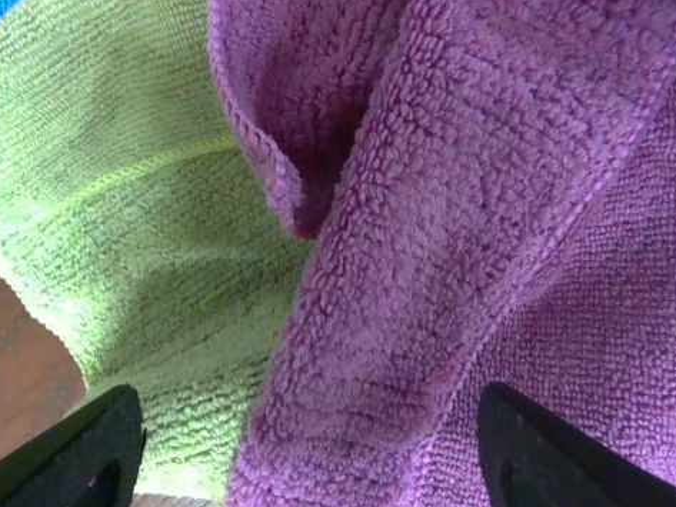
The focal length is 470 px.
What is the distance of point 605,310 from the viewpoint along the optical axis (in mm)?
109

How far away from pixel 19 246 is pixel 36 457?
0.301 feet

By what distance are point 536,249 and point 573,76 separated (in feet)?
0.108

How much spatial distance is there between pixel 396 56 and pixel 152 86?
62 mm

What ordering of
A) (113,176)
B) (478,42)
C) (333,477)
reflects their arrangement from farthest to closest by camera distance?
(113,176), (333,477), (478,42)

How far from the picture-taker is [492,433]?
8.9cm

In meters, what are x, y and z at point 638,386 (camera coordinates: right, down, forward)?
(0.065, 0.029, 0.105)

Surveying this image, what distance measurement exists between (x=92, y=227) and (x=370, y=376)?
9.2 cm

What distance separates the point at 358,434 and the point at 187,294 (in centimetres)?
6.8

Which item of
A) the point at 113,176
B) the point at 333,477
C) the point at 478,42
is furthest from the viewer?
the point at 113,176

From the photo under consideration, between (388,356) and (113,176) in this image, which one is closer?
(388,356)

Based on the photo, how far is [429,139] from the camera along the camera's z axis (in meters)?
0.089

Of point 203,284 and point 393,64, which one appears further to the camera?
point 203,284

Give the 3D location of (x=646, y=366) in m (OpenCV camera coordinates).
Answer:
(0.067, 0.025, 0.106)

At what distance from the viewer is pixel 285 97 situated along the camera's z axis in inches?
3.84

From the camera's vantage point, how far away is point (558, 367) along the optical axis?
10.9cm

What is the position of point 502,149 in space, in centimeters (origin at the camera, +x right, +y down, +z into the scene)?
(3.1, -2.0, 9.0)

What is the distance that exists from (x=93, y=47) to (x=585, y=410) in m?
0.138

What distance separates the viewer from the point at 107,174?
126 millimetres

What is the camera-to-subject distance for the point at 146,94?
0.369 ft

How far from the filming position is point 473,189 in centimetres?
9.3

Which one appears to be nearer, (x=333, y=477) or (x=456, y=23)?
(x=456, y=23)

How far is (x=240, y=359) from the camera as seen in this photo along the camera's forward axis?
11.7cm
